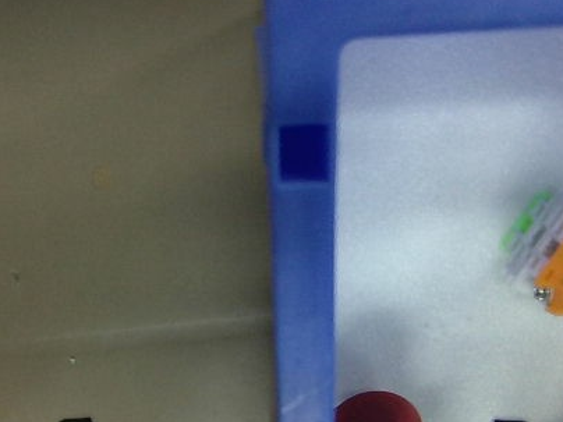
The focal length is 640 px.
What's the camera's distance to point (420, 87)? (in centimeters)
23.1cm
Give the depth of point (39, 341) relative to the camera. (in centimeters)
27.4cm
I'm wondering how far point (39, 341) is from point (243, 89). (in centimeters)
14.2cm
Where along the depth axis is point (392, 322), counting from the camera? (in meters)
0.260m
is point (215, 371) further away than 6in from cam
yes
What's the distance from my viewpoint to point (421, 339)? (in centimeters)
26.4cm
